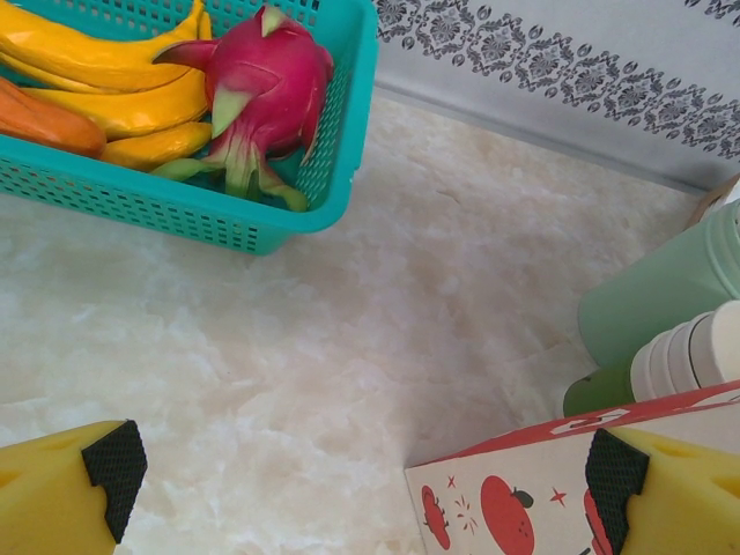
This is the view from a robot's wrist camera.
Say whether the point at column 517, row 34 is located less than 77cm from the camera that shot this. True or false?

true

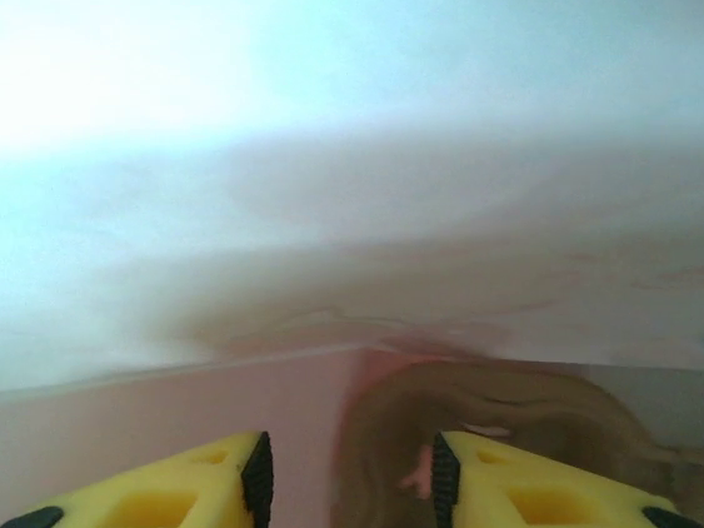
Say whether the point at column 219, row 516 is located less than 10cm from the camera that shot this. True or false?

true

